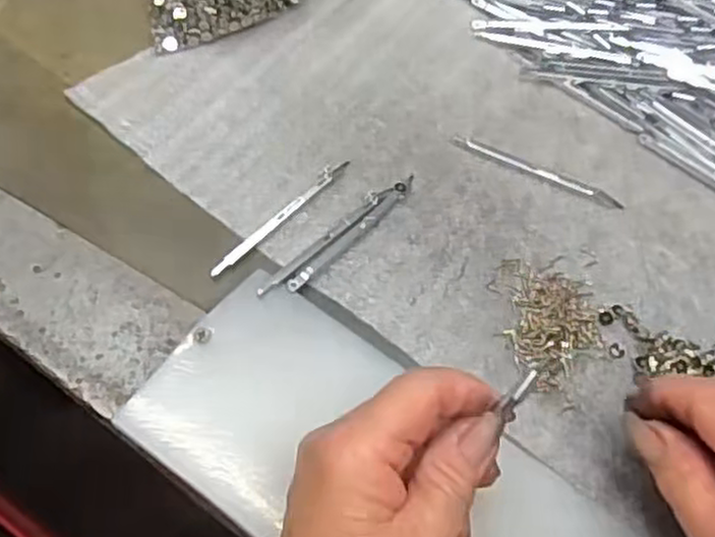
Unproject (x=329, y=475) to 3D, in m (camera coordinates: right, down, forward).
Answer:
(-0.010, 0.066, 0.250)

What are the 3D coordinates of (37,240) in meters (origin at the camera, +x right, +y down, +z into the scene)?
(-0.154, -0.014, 0.355)

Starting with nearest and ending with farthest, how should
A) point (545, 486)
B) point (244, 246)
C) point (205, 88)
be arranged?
point (545, 486) → point (244, 246) → point (205, 88)

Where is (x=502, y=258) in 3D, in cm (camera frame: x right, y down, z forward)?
(7.2, -0.5, 37.6)

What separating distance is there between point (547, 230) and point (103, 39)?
0.271 metres

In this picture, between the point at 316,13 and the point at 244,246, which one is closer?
the point at 244,246

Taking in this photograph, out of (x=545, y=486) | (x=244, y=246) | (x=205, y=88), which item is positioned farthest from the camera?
(x=205, y=88)

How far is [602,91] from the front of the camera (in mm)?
427

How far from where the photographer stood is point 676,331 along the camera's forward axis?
367 millimetres

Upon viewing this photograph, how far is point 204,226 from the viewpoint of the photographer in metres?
0.363

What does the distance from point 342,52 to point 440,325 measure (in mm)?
173

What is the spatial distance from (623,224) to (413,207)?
0.110 m

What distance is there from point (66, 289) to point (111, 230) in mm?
36

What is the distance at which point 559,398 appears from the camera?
345 mm

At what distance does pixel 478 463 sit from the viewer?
0.271 m

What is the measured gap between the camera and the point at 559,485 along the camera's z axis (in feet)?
1.065

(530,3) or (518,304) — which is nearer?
(518,304)

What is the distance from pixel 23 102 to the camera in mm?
389

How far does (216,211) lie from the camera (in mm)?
368

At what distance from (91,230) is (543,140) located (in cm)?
24.3

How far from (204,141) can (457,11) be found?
0.592ft

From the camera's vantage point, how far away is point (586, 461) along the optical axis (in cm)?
33.1

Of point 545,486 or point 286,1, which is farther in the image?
point 286,1
